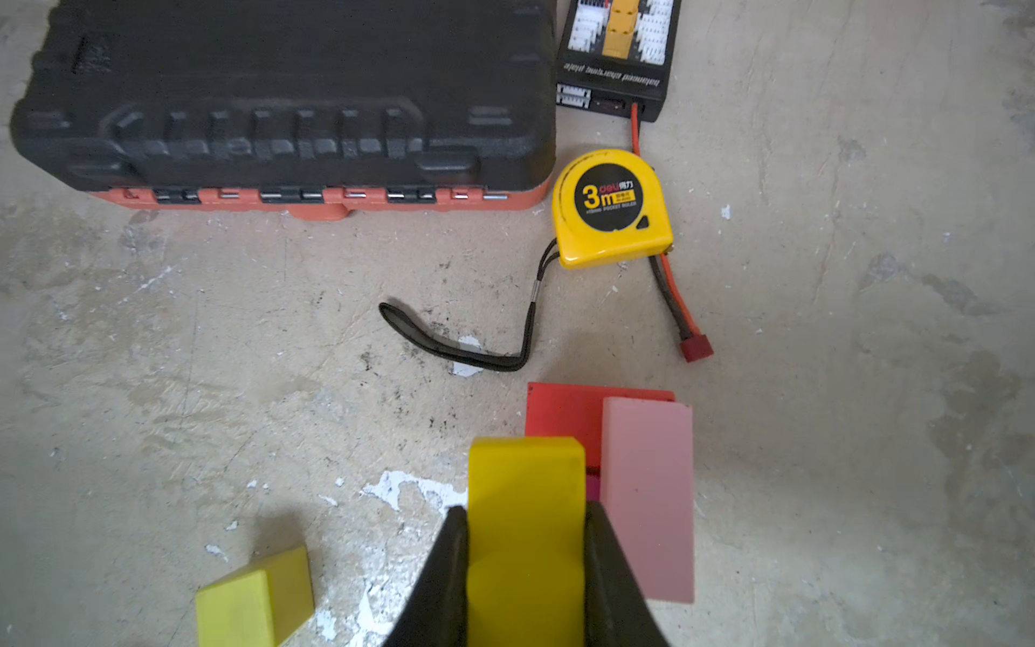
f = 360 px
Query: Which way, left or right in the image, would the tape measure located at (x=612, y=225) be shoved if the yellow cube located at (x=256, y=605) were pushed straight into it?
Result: Right
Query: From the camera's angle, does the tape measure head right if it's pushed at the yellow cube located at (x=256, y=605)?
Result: No
